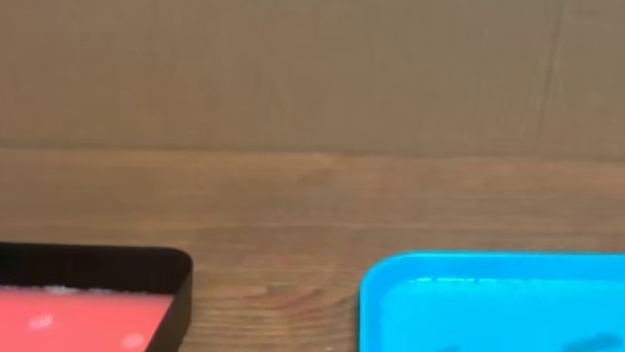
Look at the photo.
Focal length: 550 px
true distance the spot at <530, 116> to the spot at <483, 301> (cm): 29.0
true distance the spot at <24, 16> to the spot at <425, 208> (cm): 46.3
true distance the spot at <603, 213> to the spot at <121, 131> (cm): 51.7
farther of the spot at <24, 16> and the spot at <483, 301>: spot at <24, 16>
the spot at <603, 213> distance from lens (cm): 47.8
